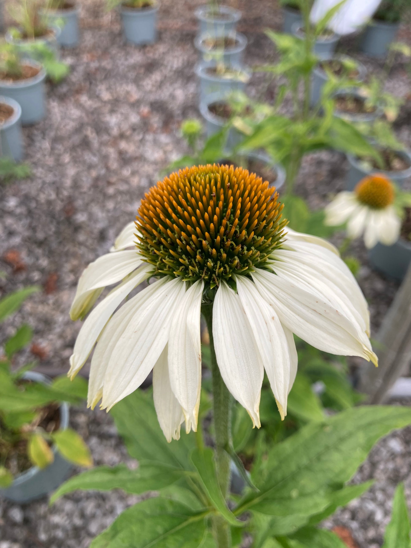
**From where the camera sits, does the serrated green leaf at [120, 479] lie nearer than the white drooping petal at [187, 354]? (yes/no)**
No.

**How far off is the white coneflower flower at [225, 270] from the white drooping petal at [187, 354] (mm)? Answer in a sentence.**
The actual distance between the white drooping petal at [187, 354] and the white coneflower flower at [225, 270] is close to 27mm.

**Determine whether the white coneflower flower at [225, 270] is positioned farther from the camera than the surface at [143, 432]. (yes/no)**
No.

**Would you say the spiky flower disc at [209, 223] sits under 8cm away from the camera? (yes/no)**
No.

